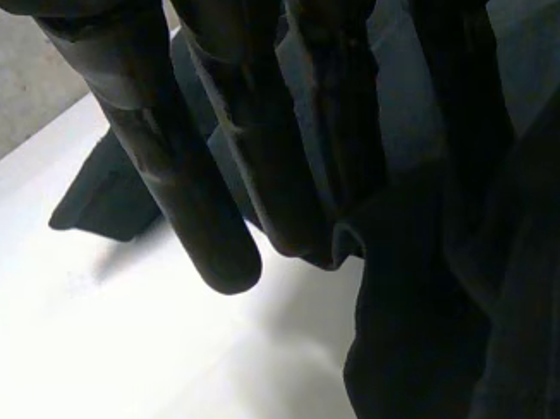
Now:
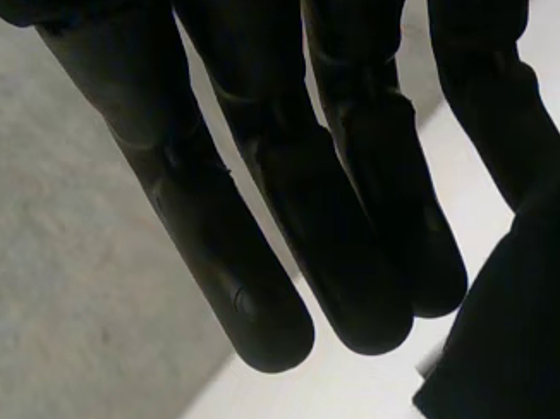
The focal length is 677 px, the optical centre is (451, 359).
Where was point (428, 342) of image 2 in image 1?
hidden
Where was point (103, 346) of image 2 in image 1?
out of view
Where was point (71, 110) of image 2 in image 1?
out of view
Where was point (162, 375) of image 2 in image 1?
[10, 87]
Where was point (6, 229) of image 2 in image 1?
out of view
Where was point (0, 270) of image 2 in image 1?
out of view
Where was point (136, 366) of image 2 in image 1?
out of view
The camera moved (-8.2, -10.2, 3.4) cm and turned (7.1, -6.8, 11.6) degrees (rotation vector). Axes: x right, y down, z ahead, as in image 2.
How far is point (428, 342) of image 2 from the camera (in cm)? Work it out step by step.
Same point in image 1: hidden, so can't triangulate
Depth ≈ 46.6 cm
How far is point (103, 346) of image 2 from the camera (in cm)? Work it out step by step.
Same point in image 1: out of view, so can't triangulate
Depth ≈ 59.4 cm
